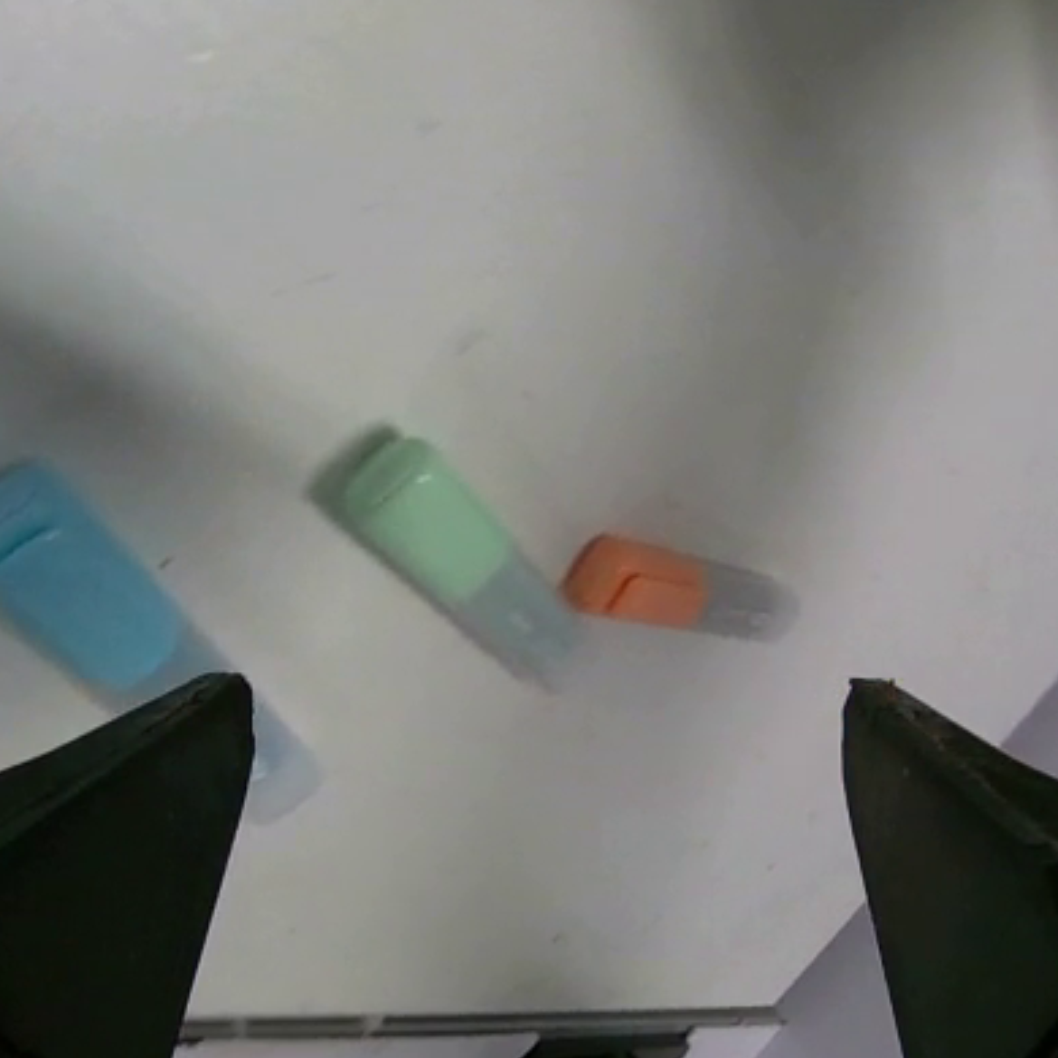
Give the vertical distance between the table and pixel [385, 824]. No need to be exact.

0 cm.

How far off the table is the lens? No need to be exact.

17 cm.

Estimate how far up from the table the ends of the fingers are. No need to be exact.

10 cm.

